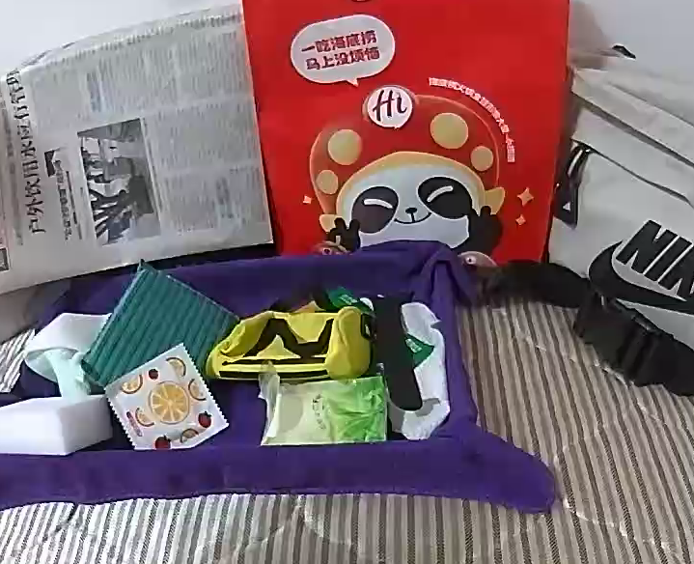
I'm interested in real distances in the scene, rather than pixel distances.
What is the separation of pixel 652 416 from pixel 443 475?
16.3 cm

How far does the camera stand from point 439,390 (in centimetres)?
35.0

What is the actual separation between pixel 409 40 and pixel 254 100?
4.85 inches

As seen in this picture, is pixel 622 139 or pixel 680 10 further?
pixel 680 10

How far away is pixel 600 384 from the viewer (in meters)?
0.388

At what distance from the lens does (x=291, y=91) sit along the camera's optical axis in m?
0.438

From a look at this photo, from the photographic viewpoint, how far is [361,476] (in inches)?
12.63

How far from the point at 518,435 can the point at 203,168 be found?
31.5 centimetres

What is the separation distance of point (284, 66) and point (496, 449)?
30.9cm

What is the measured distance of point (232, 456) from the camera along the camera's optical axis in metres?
0.320

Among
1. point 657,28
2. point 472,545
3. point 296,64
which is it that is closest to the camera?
point 472,545

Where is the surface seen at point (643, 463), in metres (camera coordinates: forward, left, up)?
(0.326, -0.186, -0.106)

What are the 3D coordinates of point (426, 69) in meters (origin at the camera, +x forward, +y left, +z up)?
(0.417, -0.054, 0.159)

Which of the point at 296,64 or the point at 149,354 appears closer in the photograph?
the point at 149,354

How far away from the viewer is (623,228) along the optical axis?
0.402 meters

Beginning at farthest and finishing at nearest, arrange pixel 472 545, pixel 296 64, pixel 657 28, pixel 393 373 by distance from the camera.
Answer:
pixel 657 28
pixel 296 64
pixel 393 373
pixel 472 545

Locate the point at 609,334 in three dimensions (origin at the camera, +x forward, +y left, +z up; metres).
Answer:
(0.401, -0.189, -0.031)

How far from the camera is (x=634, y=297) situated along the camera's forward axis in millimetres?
408

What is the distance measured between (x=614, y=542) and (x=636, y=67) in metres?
0.344

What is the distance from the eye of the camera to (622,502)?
0.302 m

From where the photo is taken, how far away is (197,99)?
0.444 m

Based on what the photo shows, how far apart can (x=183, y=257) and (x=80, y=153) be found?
133 mm

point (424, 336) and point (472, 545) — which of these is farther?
point (424, 336)
